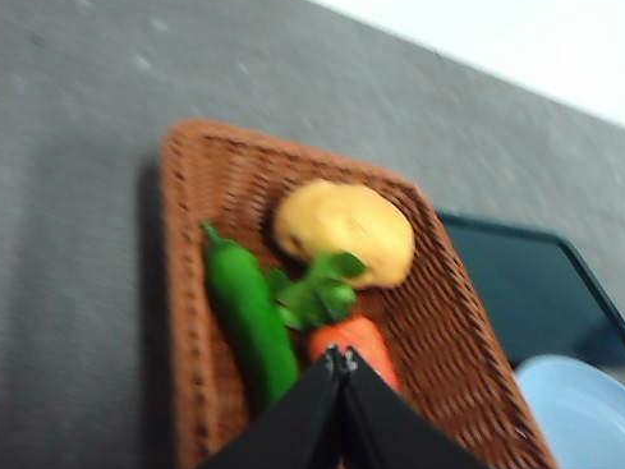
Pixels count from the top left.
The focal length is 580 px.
Depth-wise, along the approach, the green pepper near (251, 318) lies in front of the fingers by 15 cm.
The green pepper near (251, 318) lies to the gripper's left.
